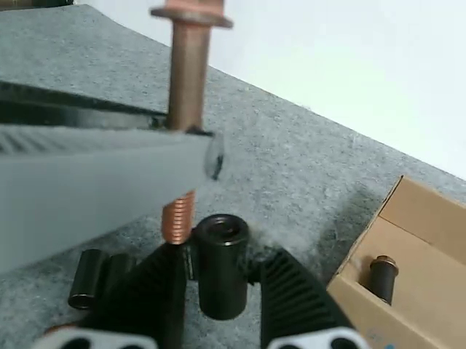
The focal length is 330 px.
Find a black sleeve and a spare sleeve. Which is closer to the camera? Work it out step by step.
Black sleeve: pixel (220, 265), depth ≈ 10.7 cm
Spare sleeve: pixel (88, 278), depth ≈ 20.4 cm
Compare the depths: 10.7 < 20.4
Answer: black sleeve
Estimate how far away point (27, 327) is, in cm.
18.8
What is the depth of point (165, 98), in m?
0.434
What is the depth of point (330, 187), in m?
0.350
